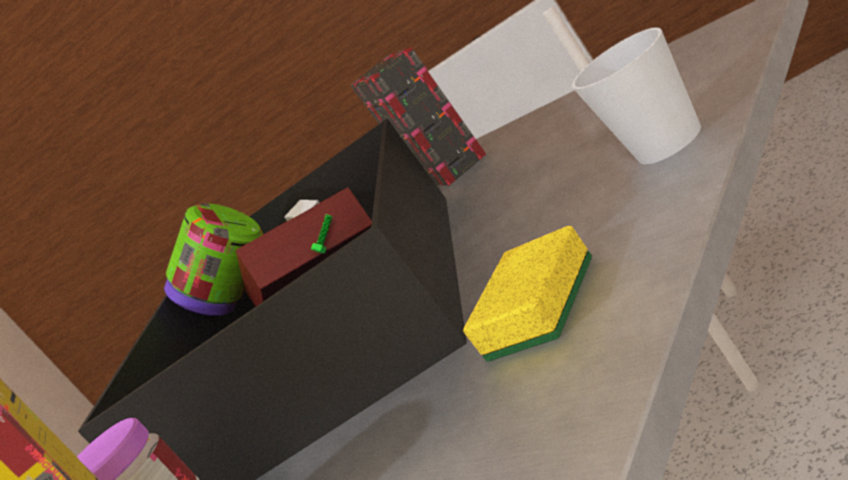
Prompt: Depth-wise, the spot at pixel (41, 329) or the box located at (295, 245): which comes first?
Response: box located at (295, 245)

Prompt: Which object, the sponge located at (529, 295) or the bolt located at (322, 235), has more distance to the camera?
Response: bolt

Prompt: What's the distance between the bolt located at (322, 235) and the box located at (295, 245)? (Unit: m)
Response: 0.03

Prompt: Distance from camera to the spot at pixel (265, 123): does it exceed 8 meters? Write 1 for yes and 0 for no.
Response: 0

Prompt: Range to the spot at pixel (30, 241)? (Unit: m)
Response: 3.92

